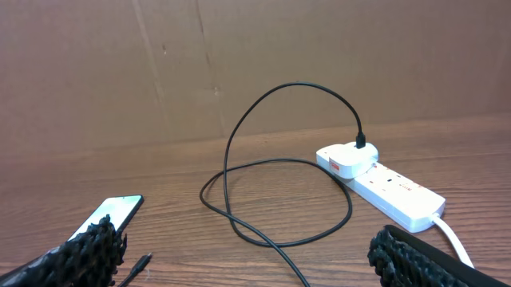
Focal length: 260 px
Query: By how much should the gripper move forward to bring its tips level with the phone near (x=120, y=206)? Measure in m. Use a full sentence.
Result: Counting only the direction the gripper points, the phone near (x=120, y=206) is ahead of the jaw tips by 0.277 meters.
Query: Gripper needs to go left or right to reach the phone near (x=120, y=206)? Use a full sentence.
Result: With respect to the fingers, the phone near (x=120, y=206) is located on the left.
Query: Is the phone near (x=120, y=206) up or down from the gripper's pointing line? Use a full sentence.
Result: For pointing at the phone near (x=120, y=206), the required vertical shift in the gripper's frame is down.
